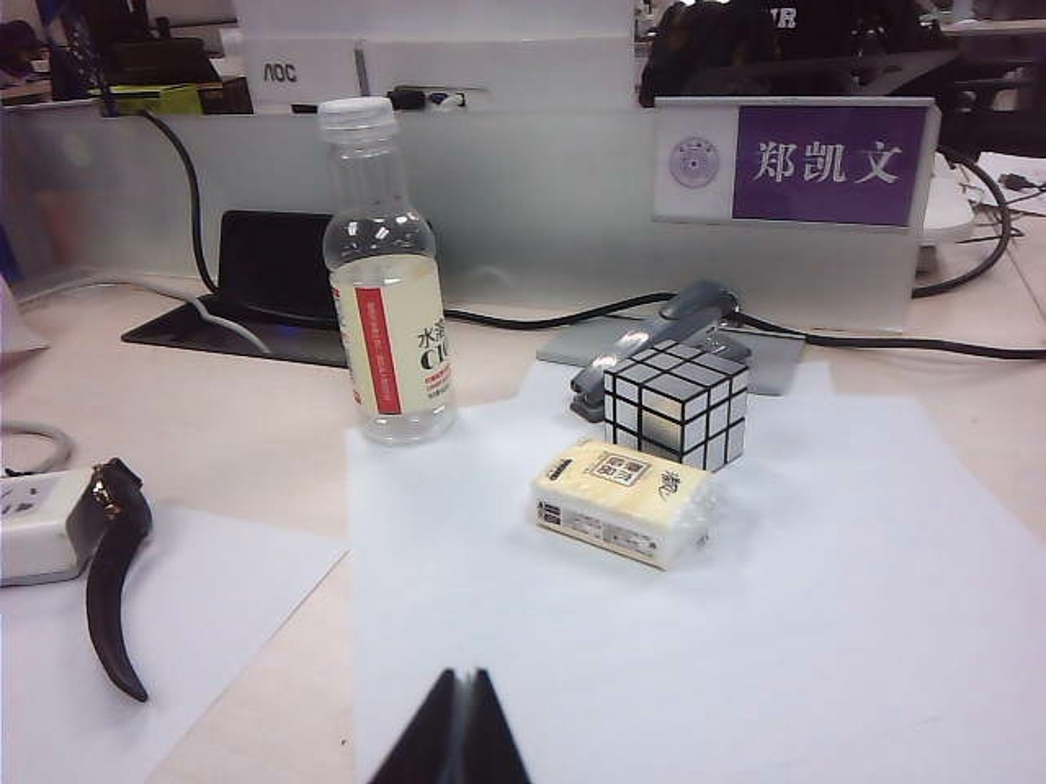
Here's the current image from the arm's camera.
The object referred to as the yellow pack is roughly 8.6 cm long.
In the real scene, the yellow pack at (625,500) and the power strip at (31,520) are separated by 29.0 cm, point to point.
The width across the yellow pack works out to 5.5 cm.
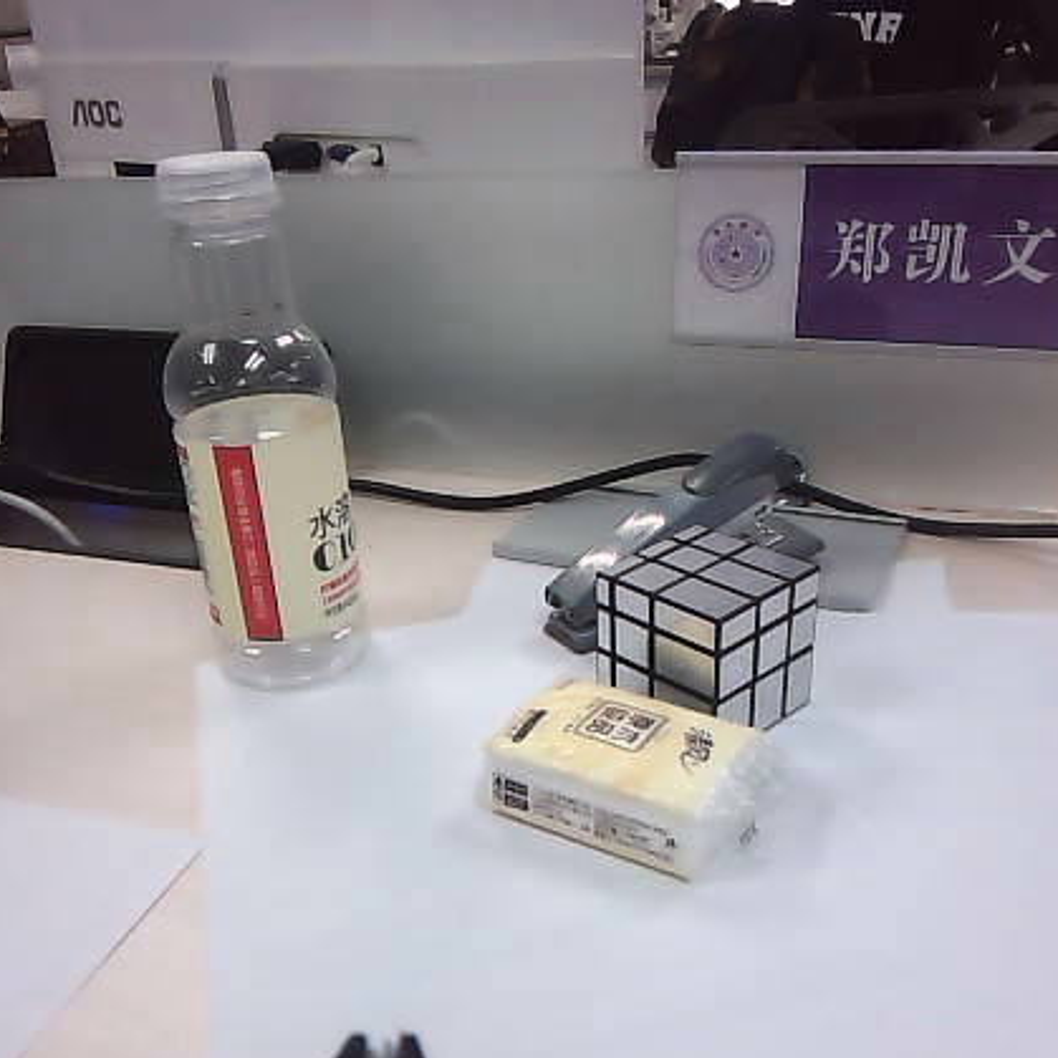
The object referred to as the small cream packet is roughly 8.6 cm long.
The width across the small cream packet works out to 5.4 cm.
